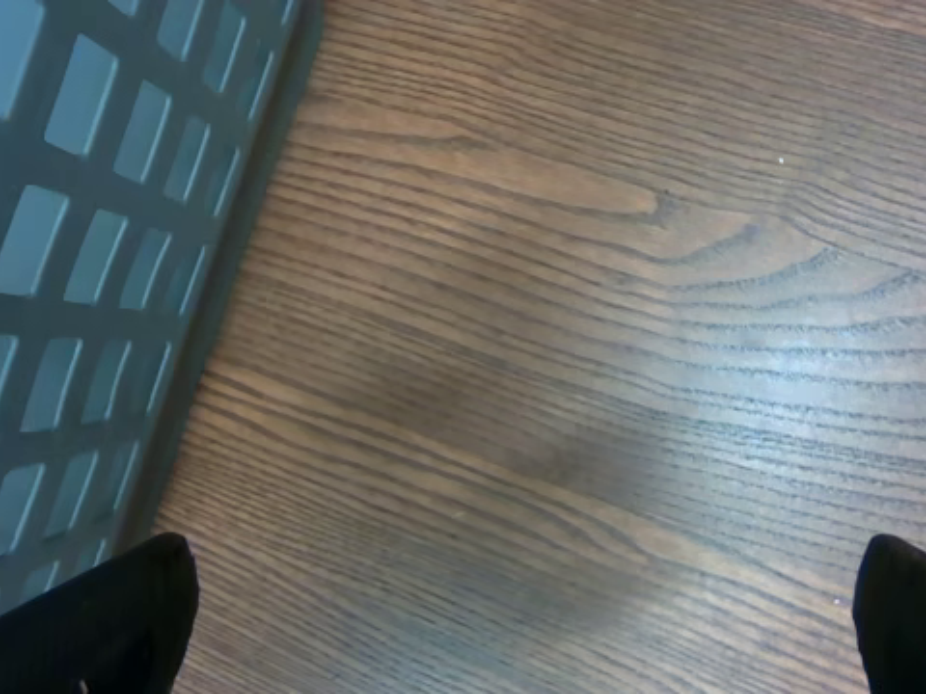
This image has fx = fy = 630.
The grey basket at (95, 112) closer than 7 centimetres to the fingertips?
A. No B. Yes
A.
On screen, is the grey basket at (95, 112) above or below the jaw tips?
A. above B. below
A.
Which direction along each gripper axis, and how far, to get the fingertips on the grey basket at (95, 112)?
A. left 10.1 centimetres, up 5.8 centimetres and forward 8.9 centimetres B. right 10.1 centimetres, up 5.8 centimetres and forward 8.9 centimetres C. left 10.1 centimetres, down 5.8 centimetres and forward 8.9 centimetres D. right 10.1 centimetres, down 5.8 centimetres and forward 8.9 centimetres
A.
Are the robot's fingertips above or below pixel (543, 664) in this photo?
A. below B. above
B.
